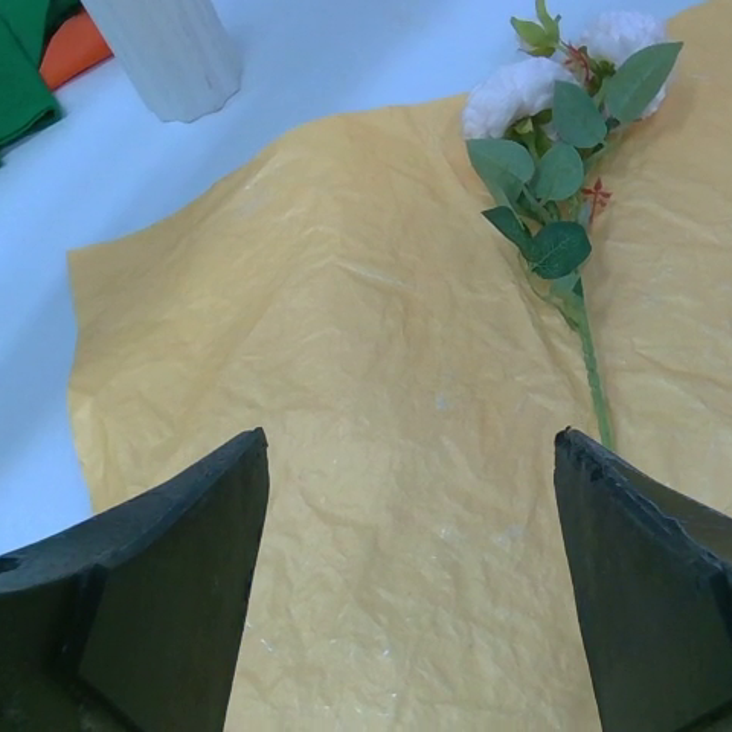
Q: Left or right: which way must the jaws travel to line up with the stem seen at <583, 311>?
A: Right.
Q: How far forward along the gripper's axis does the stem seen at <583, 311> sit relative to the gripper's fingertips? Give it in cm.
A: Something like 16.2 cm.
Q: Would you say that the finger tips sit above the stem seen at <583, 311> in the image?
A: No.
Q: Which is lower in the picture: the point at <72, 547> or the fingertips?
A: In the picture, the point at <72, 547> appears lower than the fingertips.
